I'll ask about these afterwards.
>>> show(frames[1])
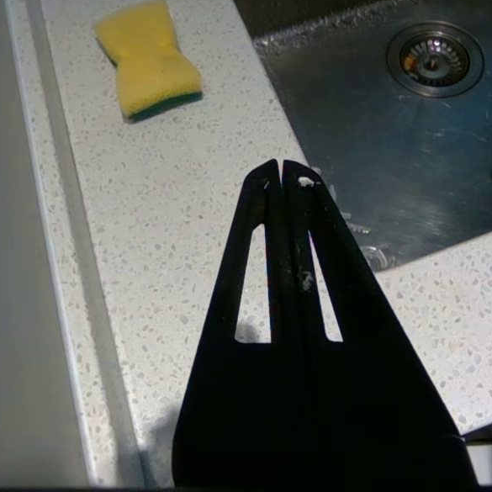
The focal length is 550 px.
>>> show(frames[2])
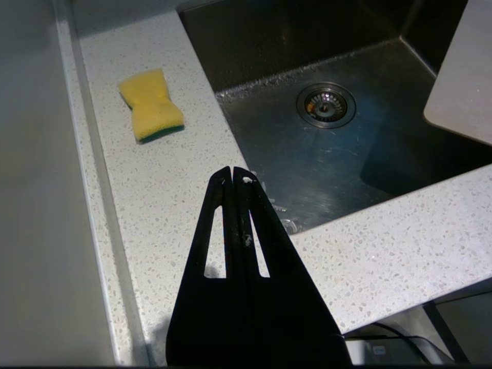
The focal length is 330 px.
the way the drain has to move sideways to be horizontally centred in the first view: left.
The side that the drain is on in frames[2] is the right.
